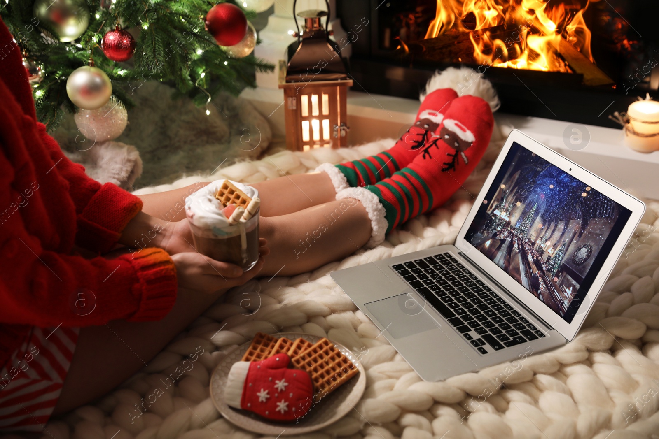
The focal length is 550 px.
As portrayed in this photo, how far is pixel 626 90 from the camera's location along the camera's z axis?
49.7 inches

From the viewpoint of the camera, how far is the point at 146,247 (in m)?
0.85

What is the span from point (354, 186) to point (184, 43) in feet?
1.71

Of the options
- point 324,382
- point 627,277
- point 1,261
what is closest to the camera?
point 1,261

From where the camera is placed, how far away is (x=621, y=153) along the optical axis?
3.94ft

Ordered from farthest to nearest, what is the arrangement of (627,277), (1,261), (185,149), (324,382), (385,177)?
1. (185,149)
2. (385,177)
3. (627,277)
4. (324,382)
5. (1,261)

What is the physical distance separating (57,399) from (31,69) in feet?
2.54

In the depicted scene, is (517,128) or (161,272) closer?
(161,272)

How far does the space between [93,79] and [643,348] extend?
110 centimetres

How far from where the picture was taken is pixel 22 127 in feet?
2.10

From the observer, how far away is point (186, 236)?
0.86 meters

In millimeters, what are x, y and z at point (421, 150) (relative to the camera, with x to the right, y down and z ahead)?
(206, -155, 1233)

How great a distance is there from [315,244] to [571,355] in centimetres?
44

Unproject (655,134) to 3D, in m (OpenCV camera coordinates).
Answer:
(0.69, -0.18, 1.17)

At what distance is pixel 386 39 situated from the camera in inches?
60.7

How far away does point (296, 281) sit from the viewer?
976 millimetres

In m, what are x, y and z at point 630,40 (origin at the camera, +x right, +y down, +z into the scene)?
(0.67, -0.40, 1.22)

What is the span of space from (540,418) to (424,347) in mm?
174

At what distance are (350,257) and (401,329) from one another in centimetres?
23

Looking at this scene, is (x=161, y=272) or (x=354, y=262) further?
(x=354, y=262)

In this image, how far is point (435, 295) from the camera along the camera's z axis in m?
0.88

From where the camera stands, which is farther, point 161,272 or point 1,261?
point 161,272

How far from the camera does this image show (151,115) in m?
1.62
